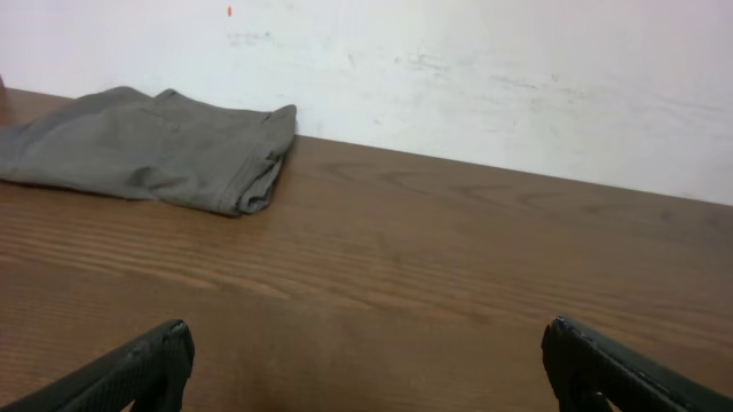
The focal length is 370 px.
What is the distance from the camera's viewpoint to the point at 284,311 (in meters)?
0.300

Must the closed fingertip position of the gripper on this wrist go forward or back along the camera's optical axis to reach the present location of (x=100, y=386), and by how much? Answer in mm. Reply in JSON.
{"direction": "back", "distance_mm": 31}

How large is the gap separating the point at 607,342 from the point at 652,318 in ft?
1.259

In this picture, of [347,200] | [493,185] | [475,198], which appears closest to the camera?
[347,200]

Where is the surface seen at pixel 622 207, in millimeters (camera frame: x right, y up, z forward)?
(396, -1, 575)

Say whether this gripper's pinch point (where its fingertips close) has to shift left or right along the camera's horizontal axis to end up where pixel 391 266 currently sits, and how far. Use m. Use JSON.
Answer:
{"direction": "right", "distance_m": 0.023}

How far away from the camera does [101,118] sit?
0.434 m

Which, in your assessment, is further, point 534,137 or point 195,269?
point 534,137

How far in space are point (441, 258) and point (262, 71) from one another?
0.377 meters

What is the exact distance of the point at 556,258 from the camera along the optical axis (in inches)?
16.98

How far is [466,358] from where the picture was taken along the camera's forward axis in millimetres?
293

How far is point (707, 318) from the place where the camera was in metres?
0.384

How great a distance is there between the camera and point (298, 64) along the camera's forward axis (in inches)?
21.31

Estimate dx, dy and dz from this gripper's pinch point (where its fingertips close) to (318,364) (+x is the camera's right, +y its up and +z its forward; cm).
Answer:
(-3.5, -7.9, 17.1)

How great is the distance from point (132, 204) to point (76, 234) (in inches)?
2.36

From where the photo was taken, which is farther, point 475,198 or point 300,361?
point 475,198

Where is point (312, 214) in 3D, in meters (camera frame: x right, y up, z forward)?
(-0.064, -0.009, 0.422)

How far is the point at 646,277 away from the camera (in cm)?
42.9

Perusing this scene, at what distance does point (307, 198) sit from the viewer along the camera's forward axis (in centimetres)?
44.9

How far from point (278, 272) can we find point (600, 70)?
0.530 meters

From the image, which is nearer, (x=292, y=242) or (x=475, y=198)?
(x=292, y=242)

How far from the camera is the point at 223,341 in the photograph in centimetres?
26.9

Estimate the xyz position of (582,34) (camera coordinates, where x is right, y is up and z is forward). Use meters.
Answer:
(0.297, 0.239, 0.511)

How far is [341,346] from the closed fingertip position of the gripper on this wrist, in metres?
0.202

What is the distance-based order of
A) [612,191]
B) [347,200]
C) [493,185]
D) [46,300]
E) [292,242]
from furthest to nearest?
[612,191] > [493,185] > [347,200] > [292,242] > [46,300]

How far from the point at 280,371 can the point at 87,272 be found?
18.3cm

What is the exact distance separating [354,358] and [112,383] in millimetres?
226
